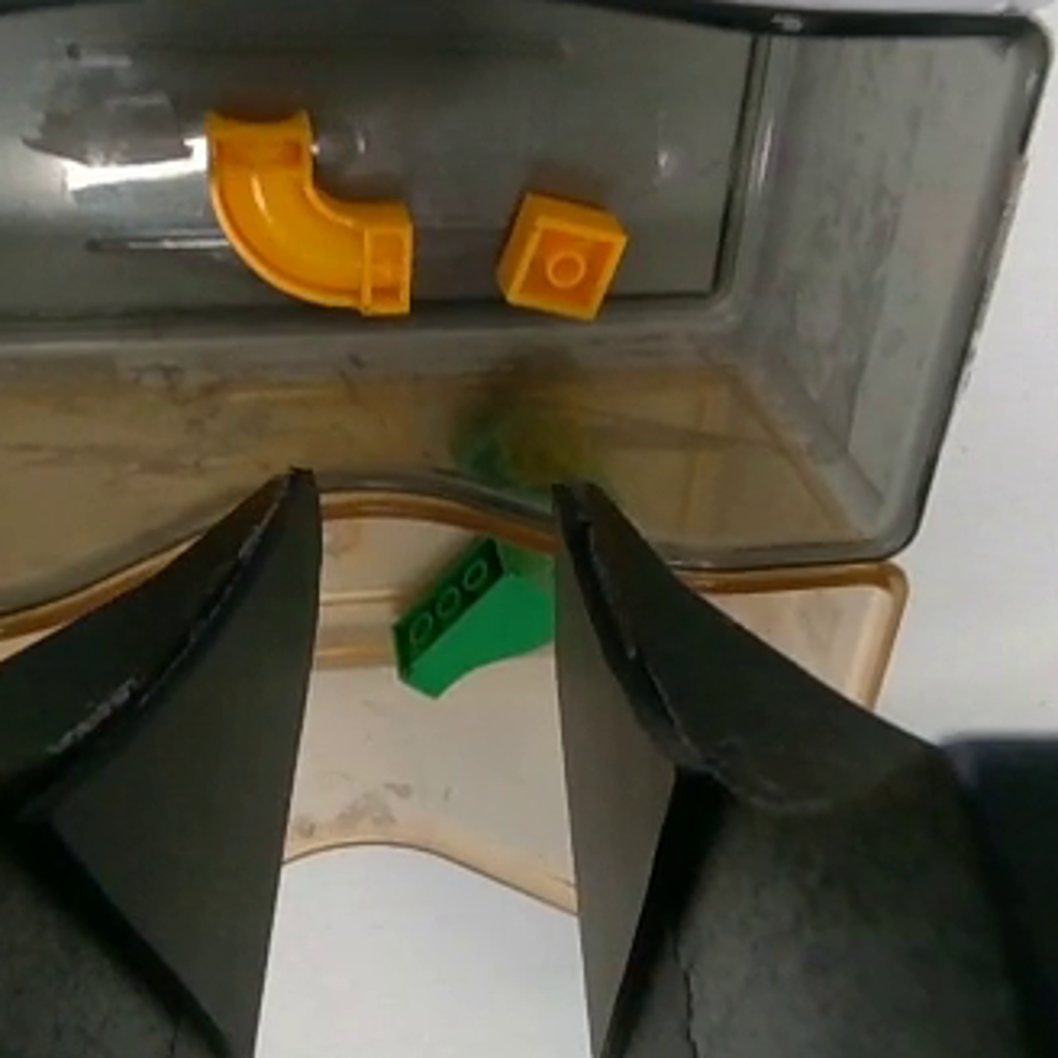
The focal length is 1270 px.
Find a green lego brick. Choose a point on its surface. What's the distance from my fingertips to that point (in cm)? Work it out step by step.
Where the fingertips would meet: pixel (432, 503), depth: about 14.9 cm
Green lego brick: pixel (482, 617), depth: about 23.7 cm
Ahead = object depth - fingertip depth = 23.7 - 14.9 = 8.8 cm
Right of the fingertips: about 0.6 cm
Down from the fingertips: about 3.2 cm
Distance = sqrt(ahead^2 + right^2 + down^2) = sqrt(8.8^2 + 0.6^2 + 3.2^2) = 9.4 cm
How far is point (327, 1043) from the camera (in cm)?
33.4
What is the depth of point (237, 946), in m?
0.108
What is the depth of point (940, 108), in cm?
16.3
